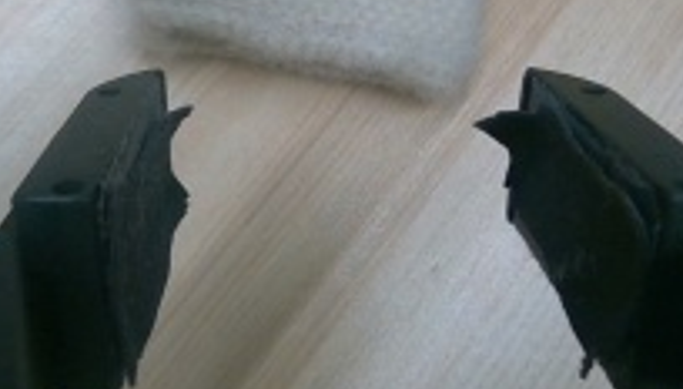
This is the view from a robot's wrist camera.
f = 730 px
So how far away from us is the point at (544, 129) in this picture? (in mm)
103 millimeters

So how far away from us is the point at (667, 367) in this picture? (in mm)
84 millimeters

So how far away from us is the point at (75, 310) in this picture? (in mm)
78 millimeters

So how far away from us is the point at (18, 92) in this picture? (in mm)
152 millimeters

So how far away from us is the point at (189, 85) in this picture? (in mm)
159 millimeters

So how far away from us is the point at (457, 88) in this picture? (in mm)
170 millimeters

